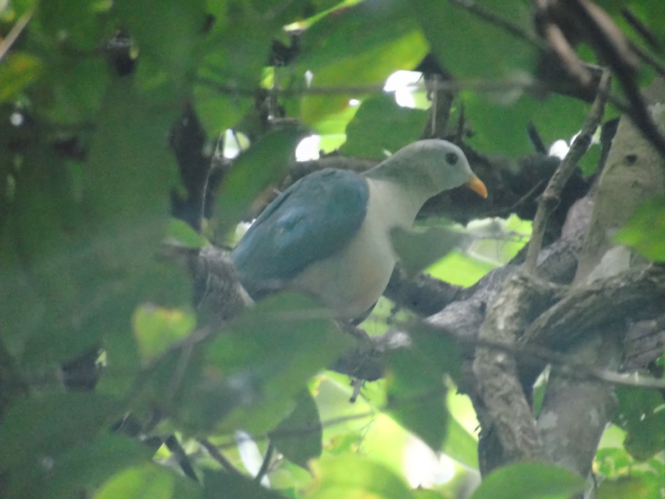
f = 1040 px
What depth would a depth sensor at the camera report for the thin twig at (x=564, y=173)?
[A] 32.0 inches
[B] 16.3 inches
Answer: A
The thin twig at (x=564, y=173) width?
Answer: 0.5 inches
